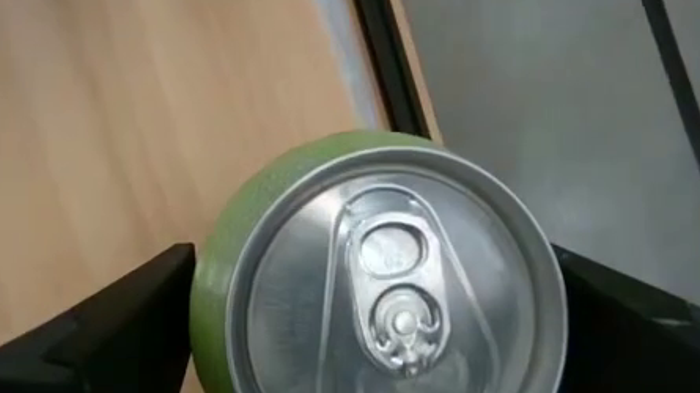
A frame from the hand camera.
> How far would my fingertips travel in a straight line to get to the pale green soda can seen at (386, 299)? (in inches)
The pale green soda can seen at (386, 299) is 1.2 inches away.
